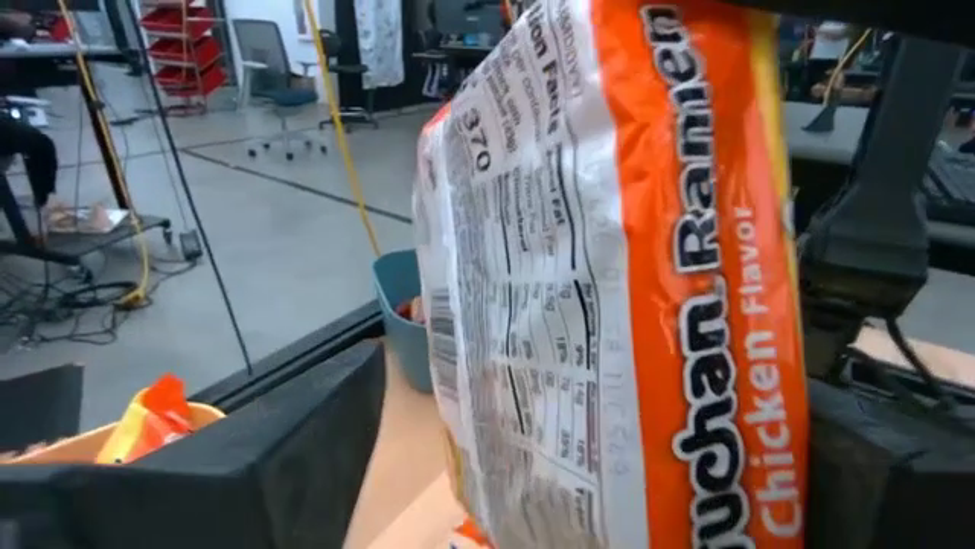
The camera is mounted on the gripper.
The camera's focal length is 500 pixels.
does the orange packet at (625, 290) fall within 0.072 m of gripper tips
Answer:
Yes
